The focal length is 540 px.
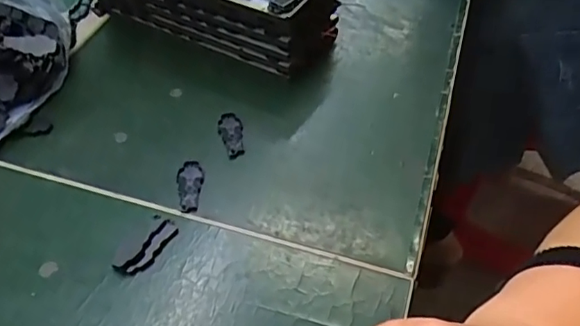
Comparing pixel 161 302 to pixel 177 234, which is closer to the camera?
pixel 161 302

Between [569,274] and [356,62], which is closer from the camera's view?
[569,274]

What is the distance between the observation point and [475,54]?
2.303 feet

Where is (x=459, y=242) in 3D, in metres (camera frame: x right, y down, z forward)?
(0.340, 0.159, 1.079)

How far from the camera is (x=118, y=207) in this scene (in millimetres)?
333

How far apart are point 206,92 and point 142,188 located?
10.1 centimetres

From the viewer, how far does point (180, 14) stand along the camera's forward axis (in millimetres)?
427

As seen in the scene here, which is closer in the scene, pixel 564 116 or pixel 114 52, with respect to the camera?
pixel 114 52

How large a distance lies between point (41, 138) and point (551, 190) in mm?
1238

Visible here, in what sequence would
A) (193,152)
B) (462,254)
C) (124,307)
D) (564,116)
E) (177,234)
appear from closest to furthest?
(124,307), (177,234), (193,152), (564,116), (462,254)

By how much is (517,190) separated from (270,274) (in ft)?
3.788

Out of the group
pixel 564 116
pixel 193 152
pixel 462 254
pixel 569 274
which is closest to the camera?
pixel 569 274

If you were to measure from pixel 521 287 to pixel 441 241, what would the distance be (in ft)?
2.789

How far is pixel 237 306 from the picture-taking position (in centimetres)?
28.6

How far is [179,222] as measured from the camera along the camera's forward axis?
12.68 inches

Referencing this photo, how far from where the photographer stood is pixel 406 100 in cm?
40.0

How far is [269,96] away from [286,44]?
4.2 cm

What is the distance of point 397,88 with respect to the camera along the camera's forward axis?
0.406m

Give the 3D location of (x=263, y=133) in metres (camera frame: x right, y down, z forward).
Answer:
(-0.018, -0.021, 0.378)

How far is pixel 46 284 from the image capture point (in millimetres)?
296

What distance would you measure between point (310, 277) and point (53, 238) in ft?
0.500

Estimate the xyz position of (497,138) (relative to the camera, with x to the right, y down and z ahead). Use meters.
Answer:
(0.342, -0.041, 0.887)

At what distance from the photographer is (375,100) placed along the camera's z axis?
405mm
